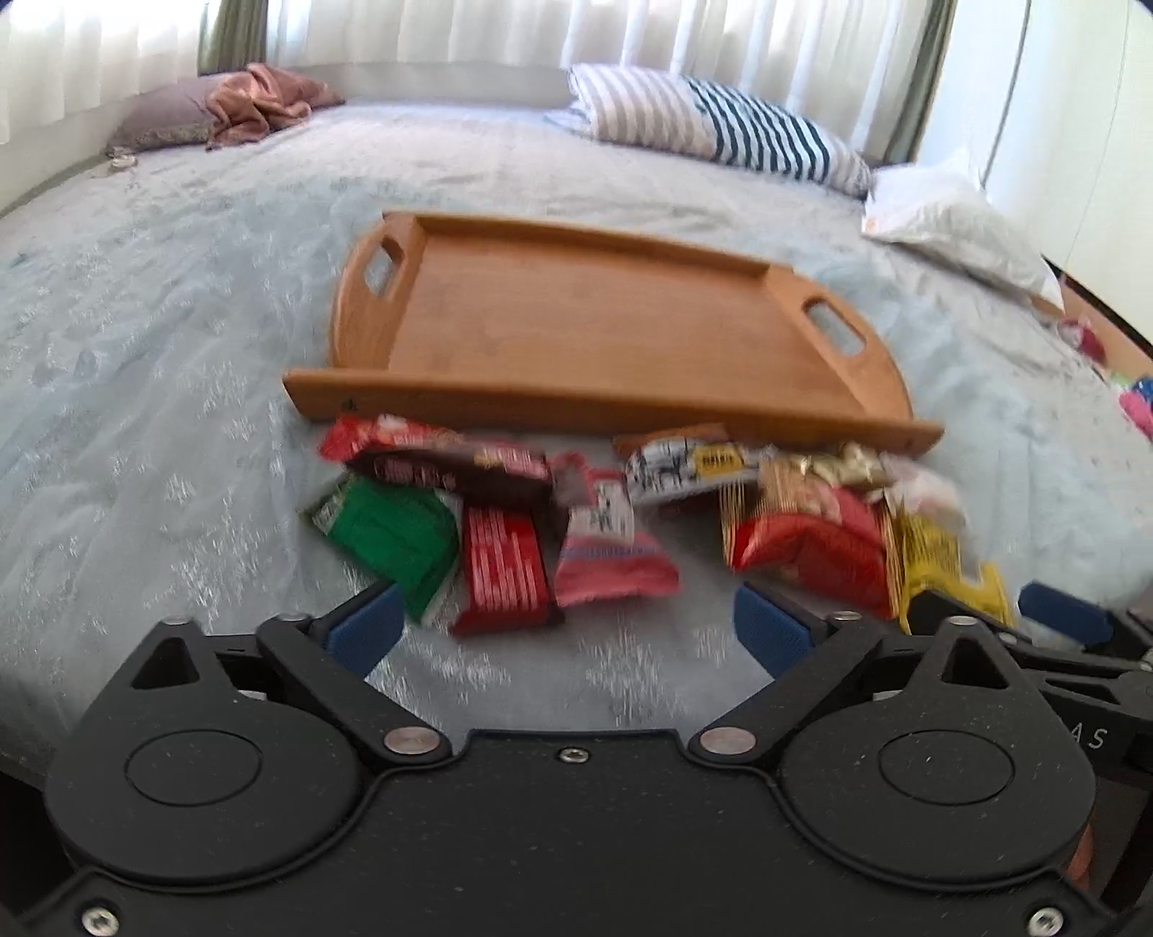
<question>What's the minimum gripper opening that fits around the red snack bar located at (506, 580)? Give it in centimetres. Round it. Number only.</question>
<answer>3</answer>
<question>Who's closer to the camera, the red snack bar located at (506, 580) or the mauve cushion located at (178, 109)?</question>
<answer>red snack bar</answer>
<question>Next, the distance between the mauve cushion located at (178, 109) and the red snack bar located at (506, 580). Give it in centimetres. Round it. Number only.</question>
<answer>132</answer>
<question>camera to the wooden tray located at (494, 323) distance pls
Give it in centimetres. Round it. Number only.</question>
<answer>31</answer>
